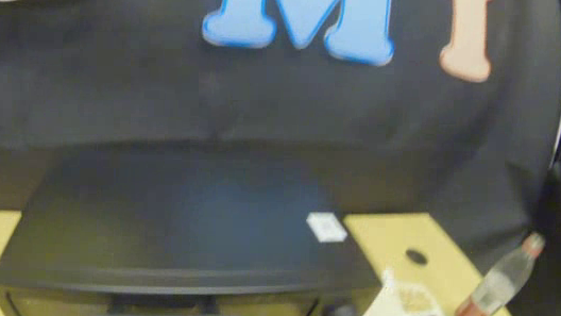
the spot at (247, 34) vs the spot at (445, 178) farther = The spot at (445, 178)
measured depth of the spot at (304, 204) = 36.9 cm
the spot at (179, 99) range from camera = 53.8 cm
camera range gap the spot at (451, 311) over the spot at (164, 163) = 8.8 cm
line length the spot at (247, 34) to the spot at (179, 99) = 16.9 cm
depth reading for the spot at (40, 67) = 43.5 cm
